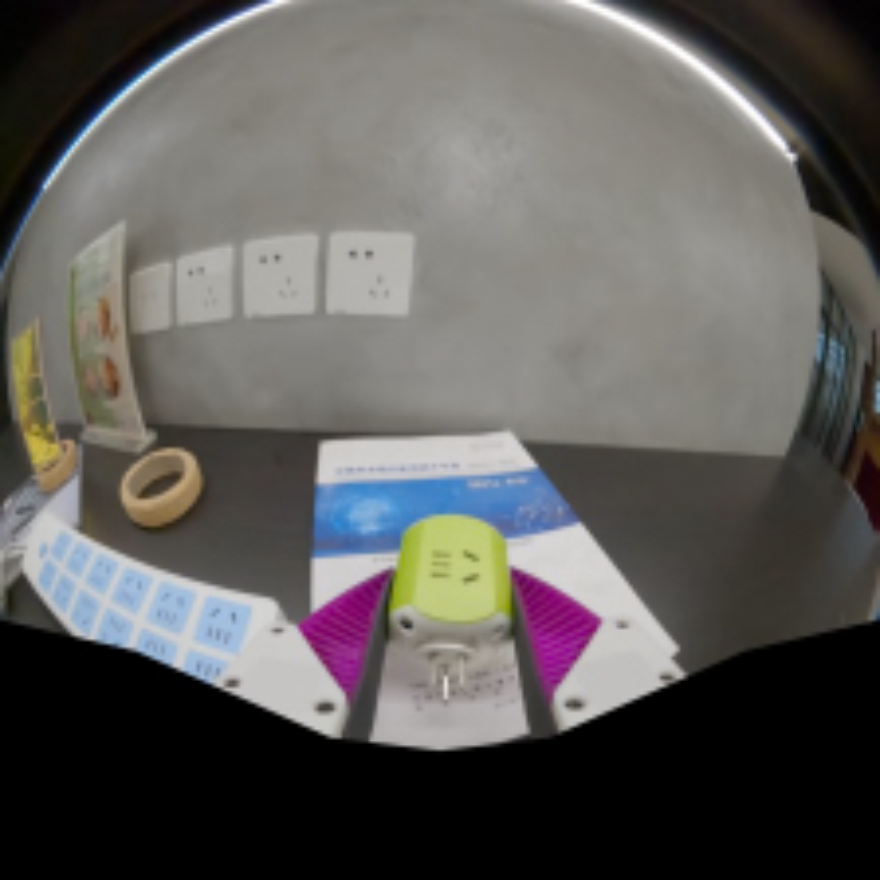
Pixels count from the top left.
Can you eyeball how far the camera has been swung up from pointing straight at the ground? 60°
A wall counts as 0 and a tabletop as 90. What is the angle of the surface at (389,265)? 1°
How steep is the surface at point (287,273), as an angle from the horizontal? 89°
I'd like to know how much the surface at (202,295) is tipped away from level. 89°
